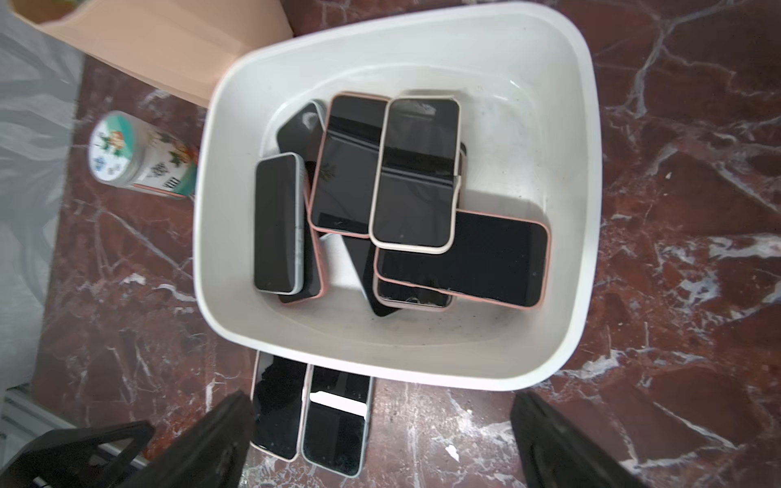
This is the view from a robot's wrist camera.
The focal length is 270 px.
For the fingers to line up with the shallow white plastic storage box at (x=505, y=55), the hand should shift 108 mm to the right.
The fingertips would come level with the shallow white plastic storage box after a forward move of 229 mm.
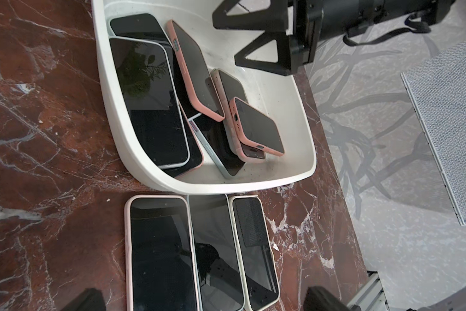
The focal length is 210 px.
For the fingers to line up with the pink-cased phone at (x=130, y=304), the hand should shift 67 mm to the left.
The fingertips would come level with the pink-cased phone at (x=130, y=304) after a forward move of 63 mm.
